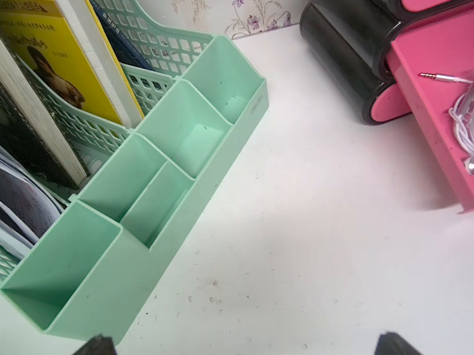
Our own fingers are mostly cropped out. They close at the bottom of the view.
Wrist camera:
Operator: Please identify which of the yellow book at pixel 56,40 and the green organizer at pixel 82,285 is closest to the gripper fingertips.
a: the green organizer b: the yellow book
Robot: a
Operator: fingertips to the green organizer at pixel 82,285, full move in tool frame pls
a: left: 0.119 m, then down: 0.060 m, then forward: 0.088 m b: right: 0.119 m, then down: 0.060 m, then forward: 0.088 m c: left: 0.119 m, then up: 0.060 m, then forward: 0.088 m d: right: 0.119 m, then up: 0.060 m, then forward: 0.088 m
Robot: a
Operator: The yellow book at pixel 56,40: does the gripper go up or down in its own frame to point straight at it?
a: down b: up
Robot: b
